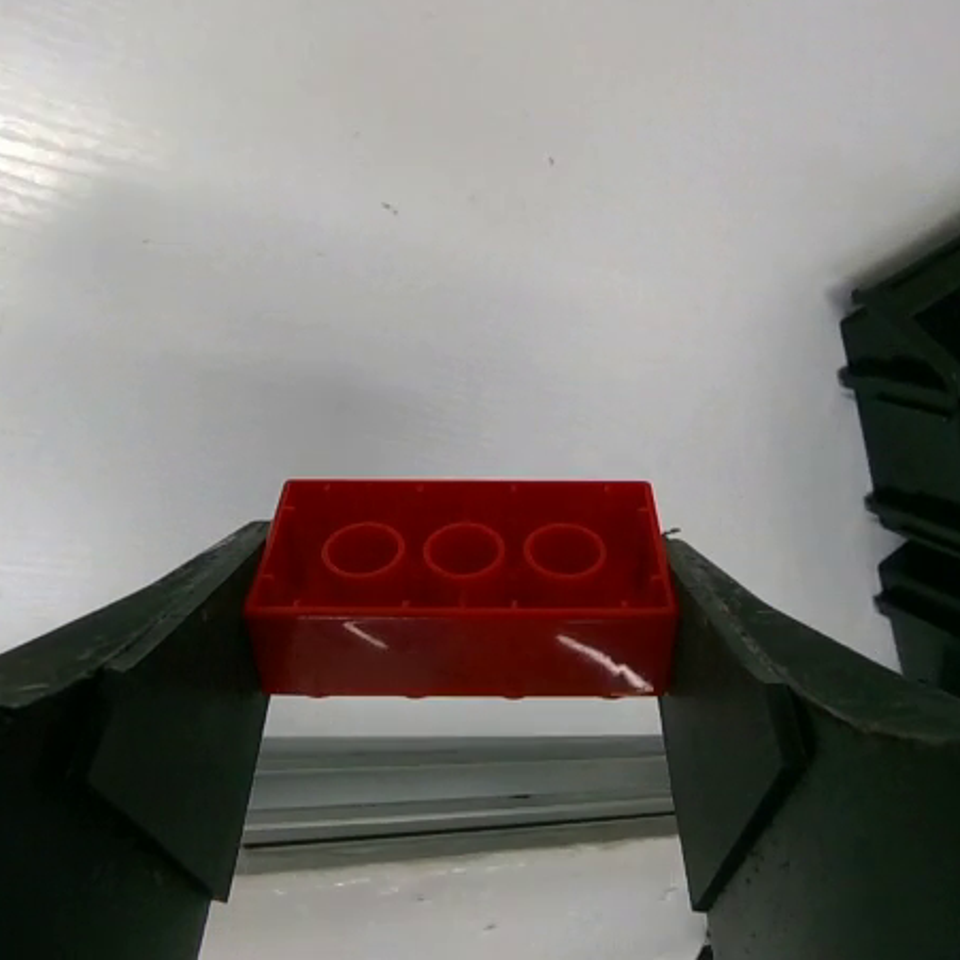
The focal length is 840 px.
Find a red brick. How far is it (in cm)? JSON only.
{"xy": [458, 616], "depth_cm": 12.0}
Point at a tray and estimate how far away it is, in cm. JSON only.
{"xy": [927, 386], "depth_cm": 42.0}
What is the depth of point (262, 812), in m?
0.396
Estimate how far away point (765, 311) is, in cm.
44.2
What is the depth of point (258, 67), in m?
0.307
